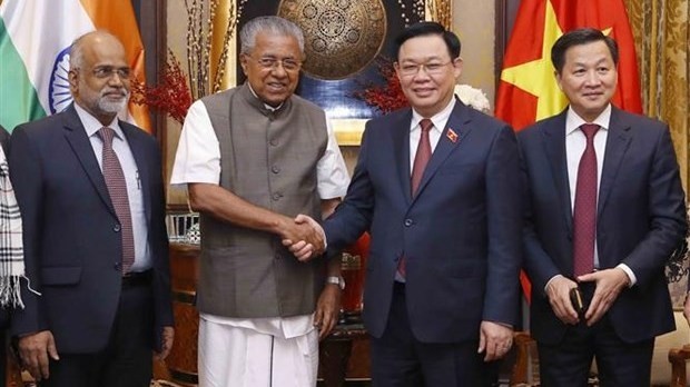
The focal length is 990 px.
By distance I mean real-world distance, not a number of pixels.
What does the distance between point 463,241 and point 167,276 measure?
0.92m

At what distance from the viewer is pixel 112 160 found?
2918 millimetres

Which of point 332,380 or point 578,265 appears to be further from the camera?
point 332,380

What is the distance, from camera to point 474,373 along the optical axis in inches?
108

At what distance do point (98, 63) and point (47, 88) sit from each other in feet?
5.14

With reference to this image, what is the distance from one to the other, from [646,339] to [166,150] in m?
2.65

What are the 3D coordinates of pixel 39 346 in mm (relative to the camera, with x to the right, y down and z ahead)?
(-833, 417, 2701)

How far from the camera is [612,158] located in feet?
9.13

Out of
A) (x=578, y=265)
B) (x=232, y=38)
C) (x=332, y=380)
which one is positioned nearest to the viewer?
(x=578, y=265)

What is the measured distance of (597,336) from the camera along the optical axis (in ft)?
9.11

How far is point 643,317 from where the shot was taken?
277cm

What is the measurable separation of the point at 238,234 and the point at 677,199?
4.10 feet

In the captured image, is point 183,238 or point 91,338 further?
point 183,238

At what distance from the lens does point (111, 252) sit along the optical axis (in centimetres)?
282

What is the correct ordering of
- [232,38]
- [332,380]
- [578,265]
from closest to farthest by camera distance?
[578,265] → [332,380] → [232,38]

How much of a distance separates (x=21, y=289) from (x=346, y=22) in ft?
8.10

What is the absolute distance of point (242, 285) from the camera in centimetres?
287

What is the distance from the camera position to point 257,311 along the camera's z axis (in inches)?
113

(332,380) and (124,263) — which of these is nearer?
(124,263)

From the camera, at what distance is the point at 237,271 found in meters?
2.88

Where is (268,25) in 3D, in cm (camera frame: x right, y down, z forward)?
(-22, -49, 291)

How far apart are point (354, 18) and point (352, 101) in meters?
0.40

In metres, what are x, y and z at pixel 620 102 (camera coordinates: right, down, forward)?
(1.20, -0.39, 4.30)
